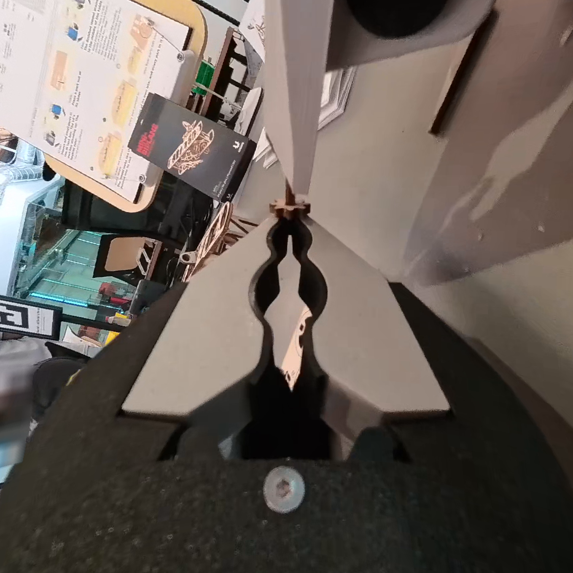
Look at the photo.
1. Find the depth of the small wooden gear at (290, 208).
A. 45.4 cm
B. 12.0 cm
C. 23.3 cm
B
2. In terms of distance to the camera, which is greater: the spot at pixel (446, 50) or the spot at pixel (50, 349)?
A. the spot at pixel (446, 50)
B. the spot at pixel (50, 349)
B
3. By how much does the camera's distance to the spot at pixel (248, 252) exceed its distance to the spot at pixel (409, 360)?
A. 3.2 cm
B. 4.8 cm
A
4. Can you tell how far the spot at pixel (412, 129) is from the camera?
A. 14.8 cm
B. 29.0 cm
C. 7.6 cm
D. 56.9 cm
A
5. How far away does the spot at pixel (398, 391) sit from the point where this was shot?
A. 2.6 cm
B. 4.3 cm
C. 7.0 cm
D. 11.5 cm
C
6. is the camera less than 100 cm away from the spot at pixel (83, 124)
A. Yes
B. No
A
